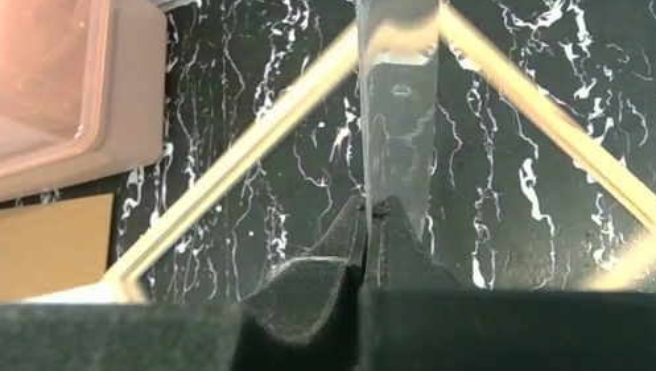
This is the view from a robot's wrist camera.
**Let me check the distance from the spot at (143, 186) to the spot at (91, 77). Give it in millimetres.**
143mm.

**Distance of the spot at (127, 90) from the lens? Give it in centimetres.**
60.0cm.

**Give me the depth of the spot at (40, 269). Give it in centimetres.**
68.9cm.

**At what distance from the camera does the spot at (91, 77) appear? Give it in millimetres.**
553mm.

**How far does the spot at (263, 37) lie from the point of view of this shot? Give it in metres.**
0.622m.

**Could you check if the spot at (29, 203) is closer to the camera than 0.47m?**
No.

